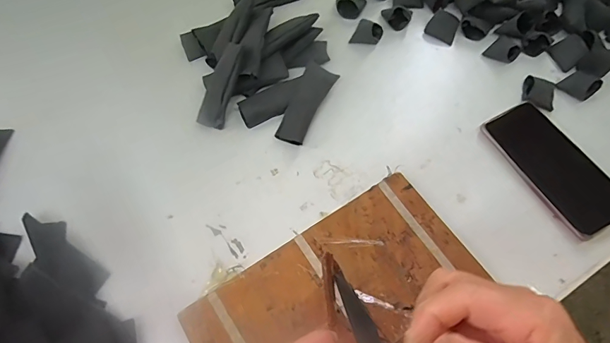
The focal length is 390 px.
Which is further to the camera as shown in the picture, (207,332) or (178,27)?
(178,27)

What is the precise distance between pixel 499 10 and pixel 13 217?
2.142 ft

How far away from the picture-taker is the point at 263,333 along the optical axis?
370mm

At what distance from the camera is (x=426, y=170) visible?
45.7 cm

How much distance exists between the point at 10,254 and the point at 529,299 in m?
0.472

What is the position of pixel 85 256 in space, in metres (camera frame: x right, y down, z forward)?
(-0.233, 0.090, 0.418)

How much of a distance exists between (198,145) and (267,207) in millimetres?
120

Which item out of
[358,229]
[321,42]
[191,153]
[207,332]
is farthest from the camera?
[321,42]

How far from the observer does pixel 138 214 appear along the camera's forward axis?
0.442 meters

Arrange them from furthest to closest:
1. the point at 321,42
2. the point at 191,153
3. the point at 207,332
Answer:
the point at 321,42, the point at 191,153, the point at 207,332

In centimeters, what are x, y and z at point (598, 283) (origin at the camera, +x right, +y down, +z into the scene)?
(82.6, 31.5, 110.6)

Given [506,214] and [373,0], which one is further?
[373,0]

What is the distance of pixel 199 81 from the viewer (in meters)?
0.509

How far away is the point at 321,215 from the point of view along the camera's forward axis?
1.415ft

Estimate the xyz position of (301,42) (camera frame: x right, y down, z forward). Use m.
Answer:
(-0.005, -0.172, 0.525)

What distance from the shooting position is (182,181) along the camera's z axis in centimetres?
46.0

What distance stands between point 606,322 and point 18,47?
1500mm

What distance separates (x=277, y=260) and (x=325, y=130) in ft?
0.548

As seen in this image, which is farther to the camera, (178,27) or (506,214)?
(178,27)

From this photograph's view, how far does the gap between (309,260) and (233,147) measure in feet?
0.555

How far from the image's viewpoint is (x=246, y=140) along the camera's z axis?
0.477 m

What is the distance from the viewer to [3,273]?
1.286ft

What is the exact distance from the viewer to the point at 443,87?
0.507 m
